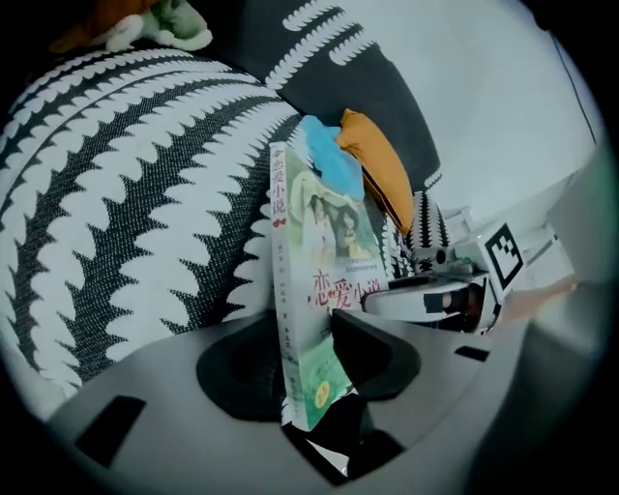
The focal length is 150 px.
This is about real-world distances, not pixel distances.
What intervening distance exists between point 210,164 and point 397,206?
0.431 metres

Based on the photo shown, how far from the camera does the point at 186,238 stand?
0.231ft

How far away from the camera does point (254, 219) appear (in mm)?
104

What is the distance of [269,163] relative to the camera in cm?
13.2

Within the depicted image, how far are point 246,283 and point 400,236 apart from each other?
19.02 inches

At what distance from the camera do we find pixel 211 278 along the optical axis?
73 millimetres

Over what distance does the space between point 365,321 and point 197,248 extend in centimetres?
10.3

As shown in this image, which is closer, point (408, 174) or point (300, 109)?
point (300, 109)

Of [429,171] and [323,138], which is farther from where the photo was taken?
[429,171]

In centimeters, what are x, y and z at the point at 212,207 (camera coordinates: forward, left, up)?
(8.7, 6.4, 2.4)

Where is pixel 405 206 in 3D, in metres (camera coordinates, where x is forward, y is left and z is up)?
(0.380, -0.292, 0.109)

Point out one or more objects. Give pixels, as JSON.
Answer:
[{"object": "book", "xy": [328, 281]}]

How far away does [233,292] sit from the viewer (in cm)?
8.1

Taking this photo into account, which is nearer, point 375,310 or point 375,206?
point 375,310

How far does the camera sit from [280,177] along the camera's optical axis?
0.328 feet

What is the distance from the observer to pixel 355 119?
0.282 meters

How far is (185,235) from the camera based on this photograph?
0.071 metres

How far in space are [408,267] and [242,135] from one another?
0.487m
